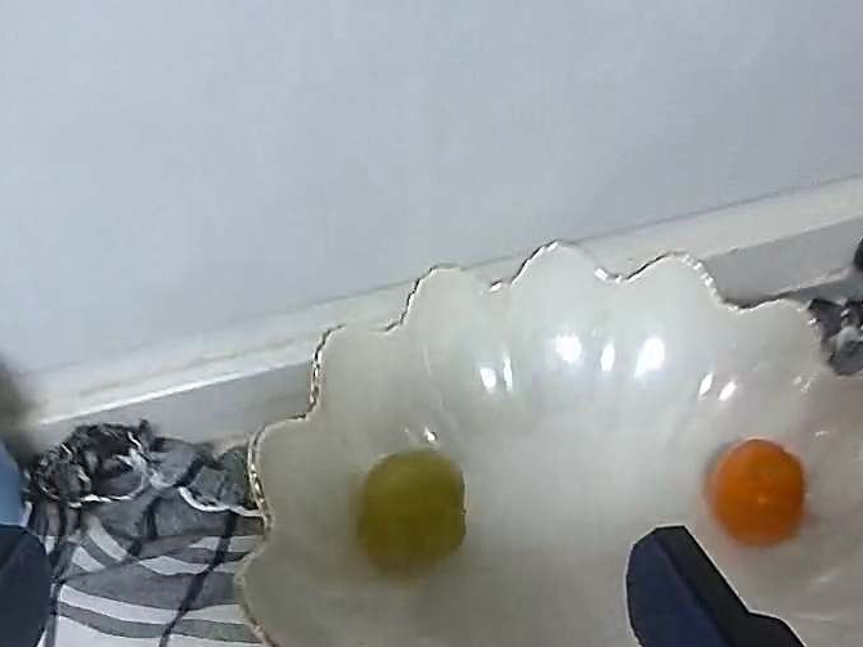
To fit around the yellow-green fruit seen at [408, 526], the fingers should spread 4 centimetres.
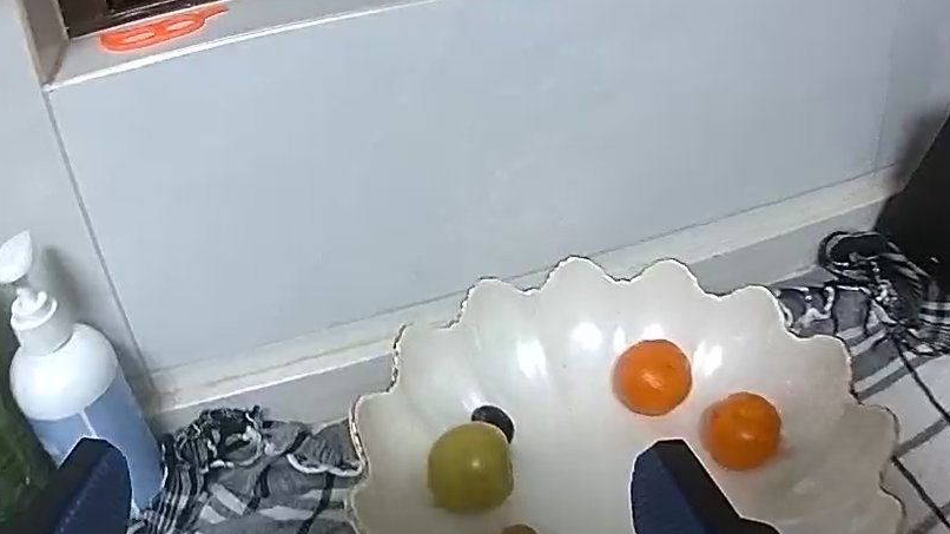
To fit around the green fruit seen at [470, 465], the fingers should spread 4 centimetres.
